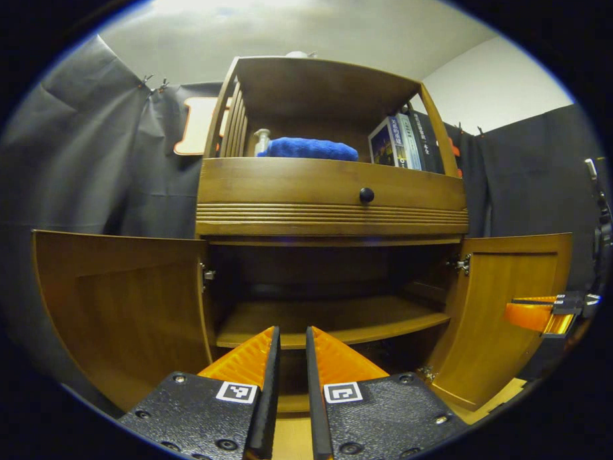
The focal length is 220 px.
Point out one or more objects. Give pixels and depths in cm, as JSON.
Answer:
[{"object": "dark knob", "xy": [366, 195], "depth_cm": 30.6}, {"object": "wooden shoe cabinet", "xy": [330, 206], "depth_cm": 30.5}, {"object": "blue towel", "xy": [306, 148], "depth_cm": 36.5}]

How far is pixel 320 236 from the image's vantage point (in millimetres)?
308

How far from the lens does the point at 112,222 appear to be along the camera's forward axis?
431 mm

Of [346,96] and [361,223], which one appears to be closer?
[361,223]

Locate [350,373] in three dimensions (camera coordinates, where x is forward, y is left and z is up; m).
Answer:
(0.078, -0.022, -0.077)

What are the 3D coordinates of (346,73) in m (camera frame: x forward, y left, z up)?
(0.417, -0.116, 0.472)

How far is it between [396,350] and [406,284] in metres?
0.25

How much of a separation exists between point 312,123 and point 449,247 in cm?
60.3

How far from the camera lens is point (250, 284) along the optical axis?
0.62 m

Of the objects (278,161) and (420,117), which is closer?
(278,161)

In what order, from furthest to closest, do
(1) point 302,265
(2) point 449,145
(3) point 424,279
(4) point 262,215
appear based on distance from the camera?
(1) point 302,265 → (3) point 424,279 → (2) point 449,145 → (4) point 262,215

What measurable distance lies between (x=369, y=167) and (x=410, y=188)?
8.2 centimetres

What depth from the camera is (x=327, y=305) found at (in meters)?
0.56

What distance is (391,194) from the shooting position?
0.32 metres

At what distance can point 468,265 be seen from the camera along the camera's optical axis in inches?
13.18

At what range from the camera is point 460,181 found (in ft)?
1.14

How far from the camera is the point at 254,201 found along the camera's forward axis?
0.29 metres

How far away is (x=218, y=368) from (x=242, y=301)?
0.55 m
